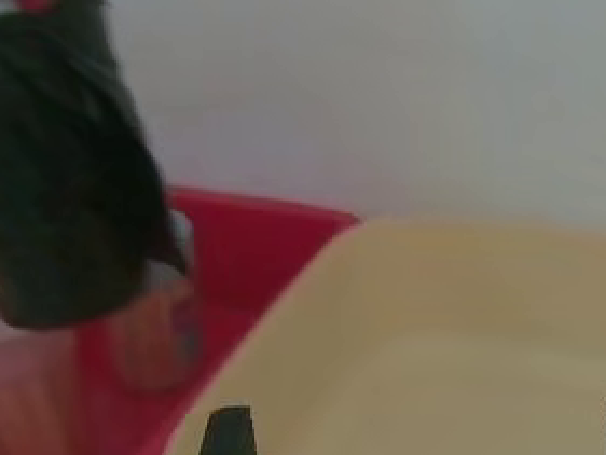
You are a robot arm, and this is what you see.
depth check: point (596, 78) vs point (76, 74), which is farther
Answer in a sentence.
Given point (596, 78) and point (76, 74), the farther one from the lens is point (596, 78).
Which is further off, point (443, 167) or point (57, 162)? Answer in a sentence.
Checking point (443, 167) against point (57, 162), the farther from the camera turns out to be point (443, 167).
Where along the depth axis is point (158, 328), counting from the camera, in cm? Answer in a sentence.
Looking through the camera, point (158, 328) is about 41 cm away.
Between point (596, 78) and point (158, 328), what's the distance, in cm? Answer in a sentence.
The straight-line distance between point (596, 78) and point (158, 328) is 24 cm.
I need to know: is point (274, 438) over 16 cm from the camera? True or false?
True.
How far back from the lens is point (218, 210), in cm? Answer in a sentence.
From where the picture was taken, point (218, 210) is about 47 cm away.
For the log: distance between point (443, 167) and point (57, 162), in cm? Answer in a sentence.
Taking depth into account, point (443, 167) and point (57, 162) are 26 cm apart.
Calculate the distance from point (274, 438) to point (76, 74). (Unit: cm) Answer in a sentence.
In the real scene, point (274, 438) and point (76, 74) are separated by 20 cm, point to point.
